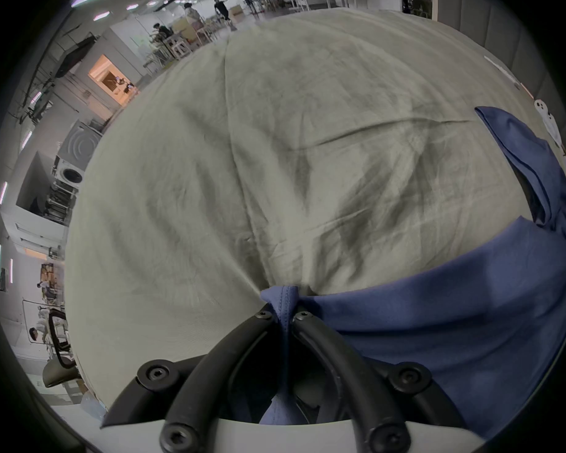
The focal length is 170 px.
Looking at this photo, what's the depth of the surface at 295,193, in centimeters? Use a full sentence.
Along the camera's viewing axis, the surface at 295,193 is 10.2 centimeters out.
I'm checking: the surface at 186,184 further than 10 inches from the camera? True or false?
False.
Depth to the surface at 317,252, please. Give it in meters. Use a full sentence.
The estimated depth of the surface at 317,252 from the camera is 0.094 meters.
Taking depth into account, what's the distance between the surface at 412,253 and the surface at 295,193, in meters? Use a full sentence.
The distance separating the surface at 412,253 and the surface at 295,193 is roughly 0.080 meters.
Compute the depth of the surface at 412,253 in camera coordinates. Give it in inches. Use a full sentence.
The surface at 412,253 lies at roughly 3.3 inches from the camera.
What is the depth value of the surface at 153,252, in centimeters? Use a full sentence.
The distance between the lens and the surface at 153,252 is 12.0 centimeters.
